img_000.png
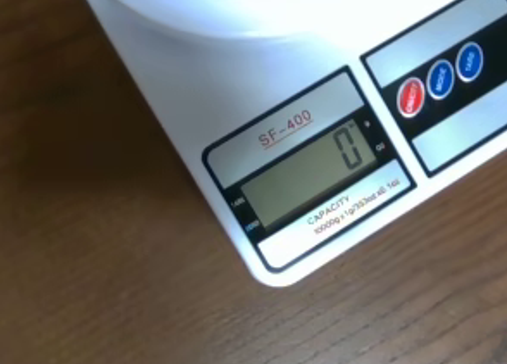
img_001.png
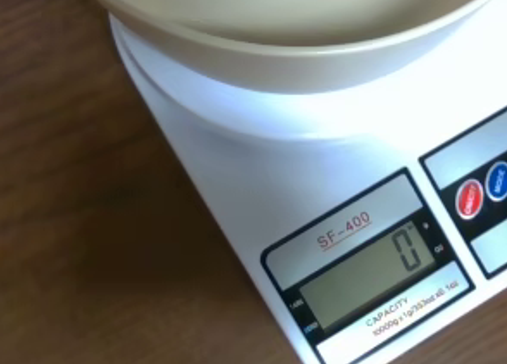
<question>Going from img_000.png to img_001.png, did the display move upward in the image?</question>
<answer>no</answer>
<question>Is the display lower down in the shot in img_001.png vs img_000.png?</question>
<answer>yes</answer>
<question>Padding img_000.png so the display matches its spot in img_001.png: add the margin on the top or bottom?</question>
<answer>top</answer>
